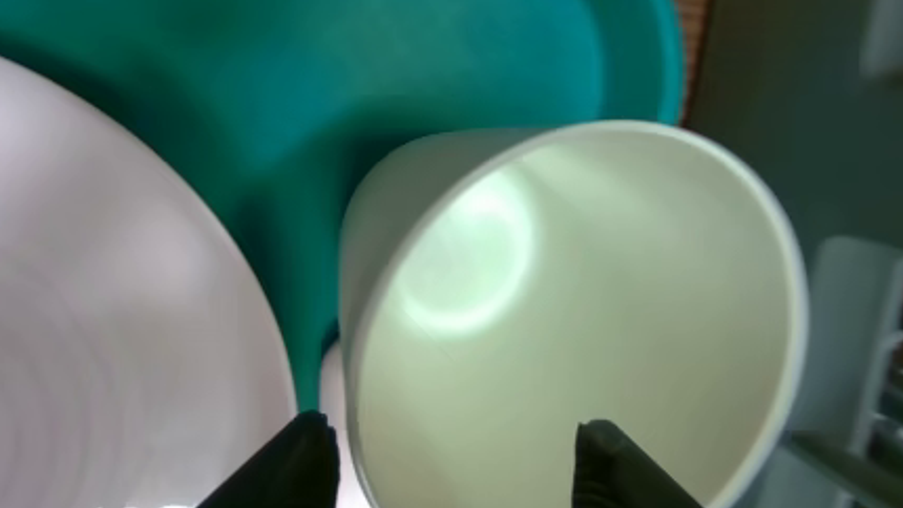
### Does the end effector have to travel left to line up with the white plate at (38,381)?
Yes.

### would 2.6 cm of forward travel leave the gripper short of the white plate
Yes.

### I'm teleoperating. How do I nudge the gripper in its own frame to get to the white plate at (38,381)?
Left by 9.8 cm, down by 3.5 cm and forward by 5.4 cm.

